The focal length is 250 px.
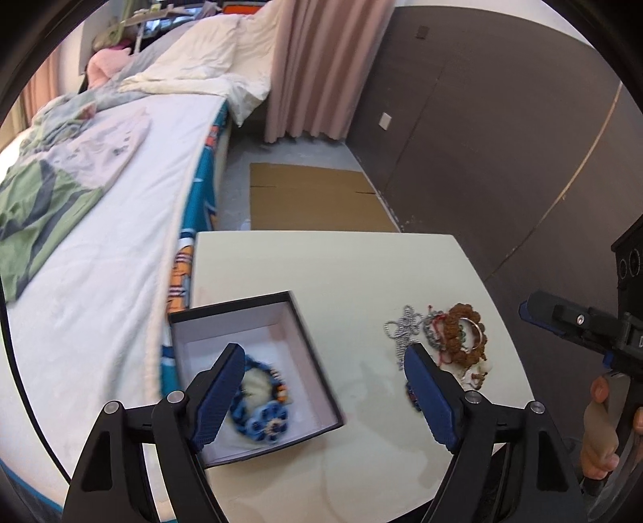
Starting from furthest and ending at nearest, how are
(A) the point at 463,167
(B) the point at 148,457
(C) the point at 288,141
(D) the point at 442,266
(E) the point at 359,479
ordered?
(C) the point at 288,141 > (A) the point at 463,167 > (D) the point at 442,266 > (E) the point at 359,479 > (B) the point at 148,457

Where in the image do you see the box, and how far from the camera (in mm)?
(305, 389), 205 mm

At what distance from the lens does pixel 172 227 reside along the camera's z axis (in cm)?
27.9

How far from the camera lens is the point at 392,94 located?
1.044 meters

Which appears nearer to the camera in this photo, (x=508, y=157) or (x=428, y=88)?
(x=508, y=157)

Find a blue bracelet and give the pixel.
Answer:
(262, 410)

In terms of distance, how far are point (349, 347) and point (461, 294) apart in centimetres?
21.3

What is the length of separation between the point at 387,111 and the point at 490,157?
762mm

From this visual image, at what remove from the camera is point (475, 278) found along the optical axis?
371mm

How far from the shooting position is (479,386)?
9.81 inches

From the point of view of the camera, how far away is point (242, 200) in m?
1.009

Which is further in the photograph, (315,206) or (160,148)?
(315,206)

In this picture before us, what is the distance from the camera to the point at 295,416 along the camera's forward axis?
7.53 inches

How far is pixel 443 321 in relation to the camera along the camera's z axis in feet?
0.979

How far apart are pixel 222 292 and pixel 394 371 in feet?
0.660

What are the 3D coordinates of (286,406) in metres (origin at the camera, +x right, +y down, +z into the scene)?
(-0.032, 0.110, 0.194)

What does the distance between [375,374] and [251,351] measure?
0.127 m

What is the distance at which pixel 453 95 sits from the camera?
68.6 cm

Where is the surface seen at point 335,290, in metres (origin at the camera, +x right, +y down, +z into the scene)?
(0.015, 0.012, 0.289)
